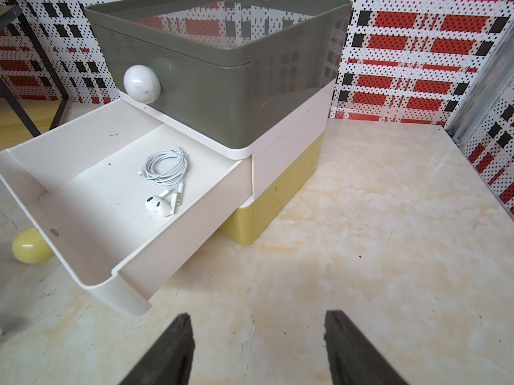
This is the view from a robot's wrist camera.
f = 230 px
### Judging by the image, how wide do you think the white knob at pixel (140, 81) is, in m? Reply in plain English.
The white knob at pixel (140, 81) measures 0.029 metres across.

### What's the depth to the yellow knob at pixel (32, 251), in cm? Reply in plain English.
Relative to the camera, the yellow knob at pixel (32, 251) sits at a depth of 18.4 centimetres.

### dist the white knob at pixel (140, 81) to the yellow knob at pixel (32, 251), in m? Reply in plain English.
The real-world distance between the white knob at pixel (140, 81) and the yellow knob at pixel (32, 251) is approximately 0.157 metres.

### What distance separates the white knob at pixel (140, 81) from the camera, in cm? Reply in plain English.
Along the camera's viewing axis, the white knob at pixel (140, 81) is 19.4 centimetres out.

